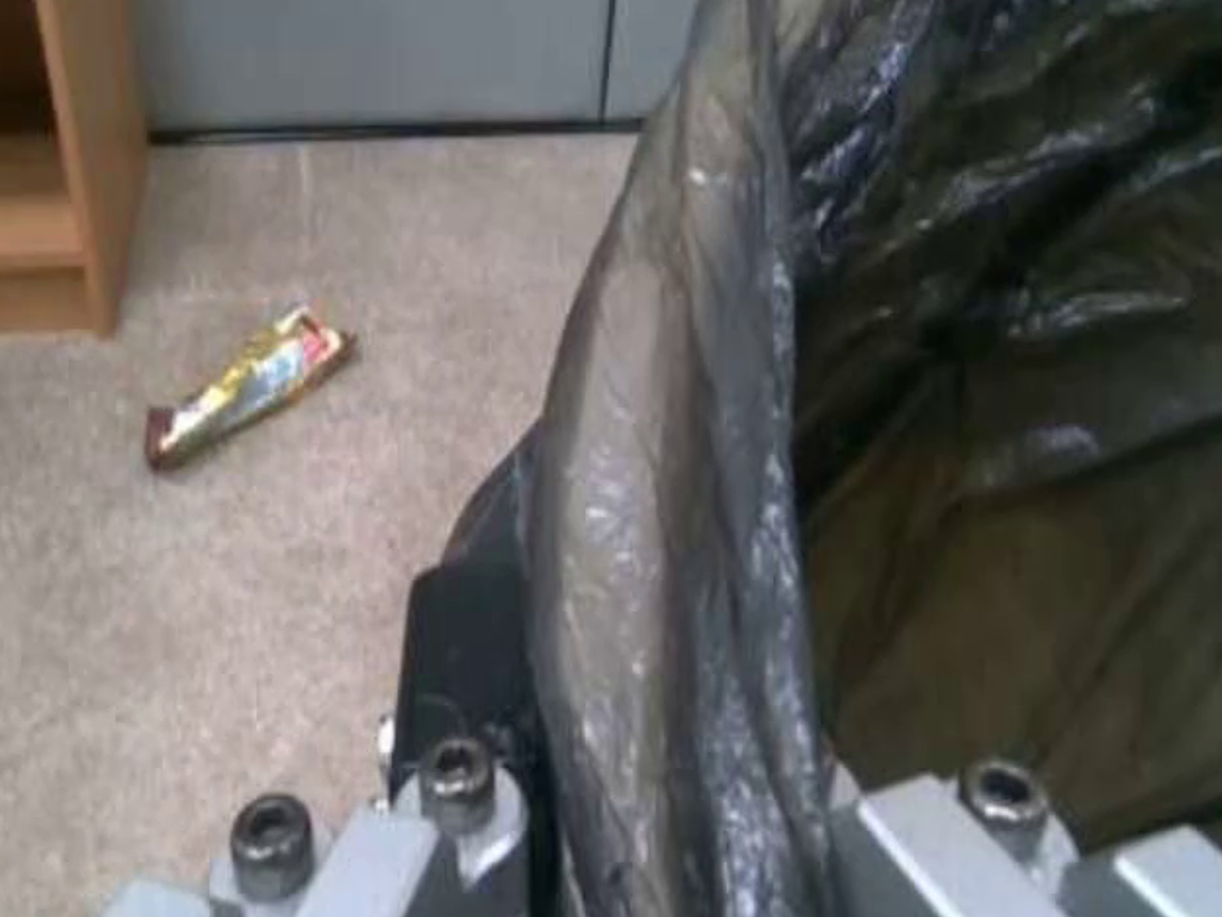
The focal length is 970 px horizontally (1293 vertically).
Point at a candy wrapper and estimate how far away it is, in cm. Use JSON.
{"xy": [292, 351], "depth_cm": 86.1}
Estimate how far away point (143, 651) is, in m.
0.684
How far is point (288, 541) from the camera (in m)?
0.757
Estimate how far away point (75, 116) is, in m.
0.805
